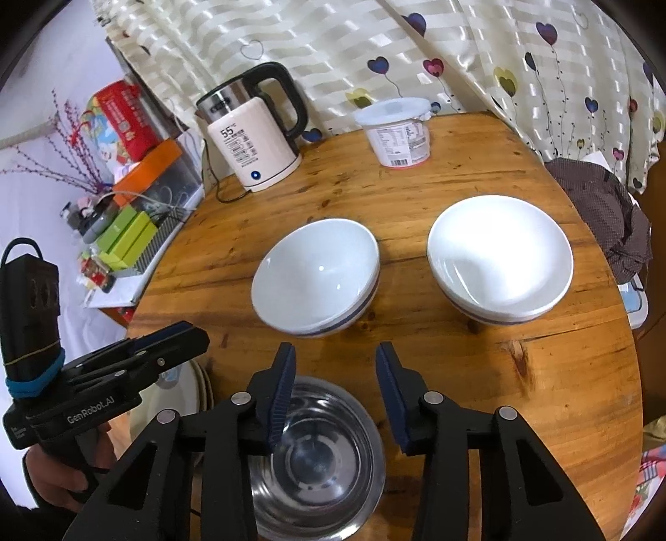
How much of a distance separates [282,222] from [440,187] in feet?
0.763

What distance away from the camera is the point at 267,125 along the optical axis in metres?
0.405

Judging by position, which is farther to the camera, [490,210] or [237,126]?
[237,126]

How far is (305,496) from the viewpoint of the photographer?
0.147m

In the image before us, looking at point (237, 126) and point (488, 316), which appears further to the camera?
point (237, 126)

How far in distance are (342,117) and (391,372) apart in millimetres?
582

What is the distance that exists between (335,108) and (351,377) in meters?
0.552

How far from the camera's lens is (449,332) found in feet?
0.618

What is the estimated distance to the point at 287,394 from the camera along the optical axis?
9.4 cm

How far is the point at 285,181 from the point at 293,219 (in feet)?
0.497

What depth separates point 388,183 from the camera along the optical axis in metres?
0.339

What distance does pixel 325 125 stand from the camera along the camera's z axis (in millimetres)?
518

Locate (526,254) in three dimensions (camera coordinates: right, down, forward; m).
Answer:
(0.156, -0.023, 0.161)

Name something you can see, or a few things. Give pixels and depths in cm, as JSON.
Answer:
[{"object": "round stainless-steel bowl", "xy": [316, 462], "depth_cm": 16.4}]

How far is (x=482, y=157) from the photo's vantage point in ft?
0.992

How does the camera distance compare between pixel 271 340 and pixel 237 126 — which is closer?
pixel 271 340

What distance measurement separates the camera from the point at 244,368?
0.803ft

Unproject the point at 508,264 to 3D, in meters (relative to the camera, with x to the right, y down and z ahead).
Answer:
(0.143, -0.016, 0.173)
